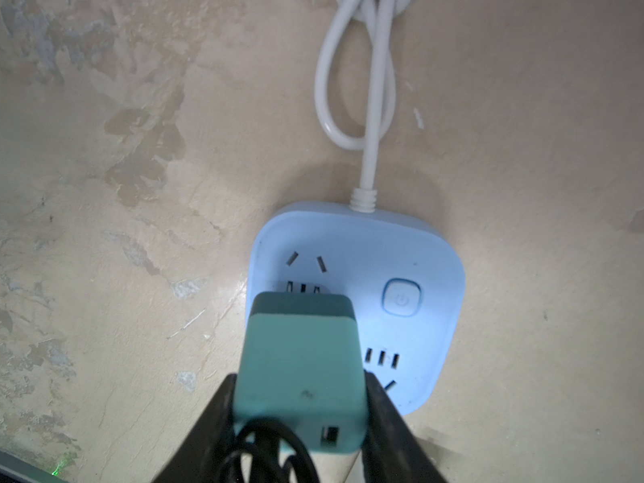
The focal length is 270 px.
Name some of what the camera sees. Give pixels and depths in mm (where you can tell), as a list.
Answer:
- teal plug [302,355]: 90 mm
- black cable [272,455]
- power button [401,300]: 125 mm
- blue power strip [423,254]: 119 mm

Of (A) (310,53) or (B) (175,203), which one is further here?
(B) (175,203)

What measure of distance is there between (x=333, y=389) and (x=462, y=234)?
102mm

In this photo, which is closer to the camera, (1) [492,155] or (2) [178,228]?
(1) [492,155]

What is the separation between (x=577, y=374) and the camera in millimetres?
163

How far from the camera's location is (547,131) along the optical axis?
5.08 inches

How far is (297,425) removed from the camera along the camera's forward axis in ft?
0.259

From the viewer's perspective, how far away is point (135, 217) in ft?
0.516

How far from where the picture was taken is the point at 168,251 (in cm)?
16.2

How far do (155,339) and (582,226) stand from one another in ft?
0.833

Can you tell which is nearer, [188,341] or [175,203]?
[175,203]

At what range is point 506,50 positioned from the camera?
0.121 m

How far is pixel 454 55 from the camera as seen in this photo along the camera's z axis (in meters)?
0.123

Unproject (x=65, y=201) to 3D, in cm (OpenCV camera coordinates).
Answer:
(-16.2, -2.4, 15.8)

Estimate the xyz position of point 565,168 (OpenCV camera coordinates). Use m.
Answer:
(0.109, -0.031, 0.133)

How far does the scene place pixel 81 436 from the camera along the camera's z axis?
221mm

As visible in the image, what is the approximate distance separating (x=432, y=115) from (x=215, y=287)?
148mm

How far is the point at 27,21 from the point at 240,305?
0.606 ft
